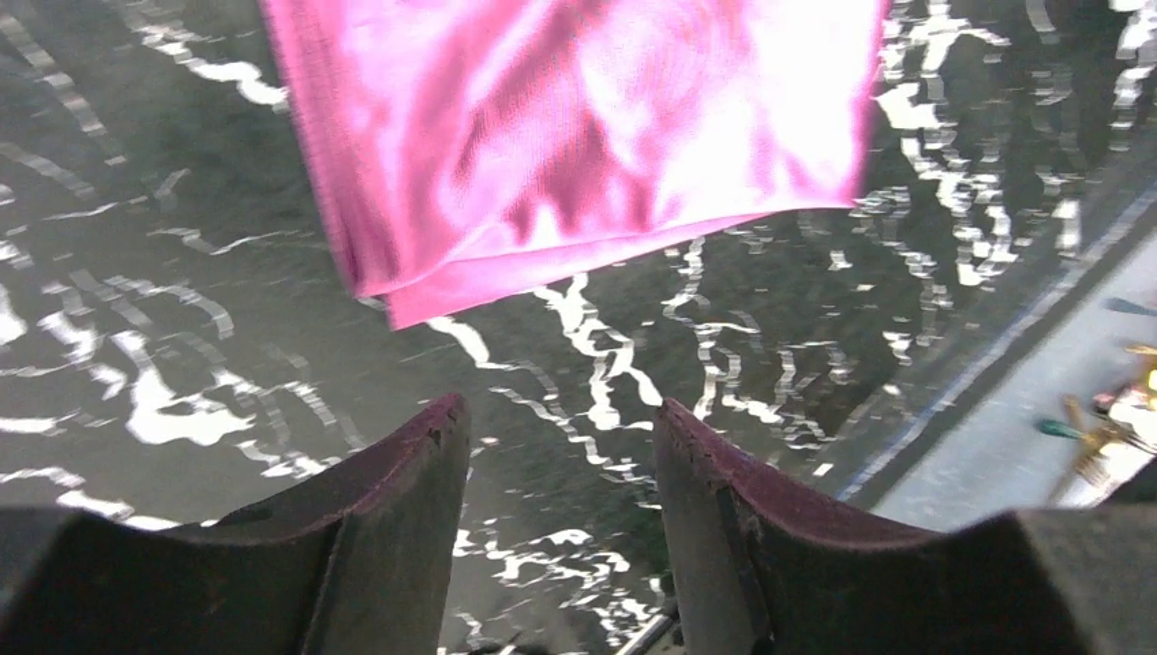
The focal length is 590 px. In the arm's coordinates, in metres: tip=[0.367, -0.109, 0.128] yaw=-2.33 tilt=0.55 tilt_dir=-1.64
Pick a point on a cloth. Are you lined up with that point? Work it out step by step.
Cloth: pixel (543, 137)
Going straight down, the gripper lands at: (454, 264)
Error right in the picture ≈ 0.042 m
Error up in the picture ≈ 0.040 m
Picture right, in the arm's axes = (cos(yaw), sin(yaw)) = (cos(-2.33), sin(-2.33)) = (-0.688, -0.725)
Picture up, in the arm's axes = (-sin(yaw), cos(yaw)) = (0.725, -0.688)
Move = error right * picture right + error up * picture up = 0.042 * (-0.688, -0.725) + 0.040 * (0.725, -0.688) = (0.000, -0.058) m
Target = tip + move = (0.367, -0.109) + (0.000, -0.058) = (0.367, -0.167) m
Distance to move = sqrt(0.000^2 + (-0.058)^2) = 0.058 m
Lined up (within 0.02 m)? 0.058 >= 0.02, so no
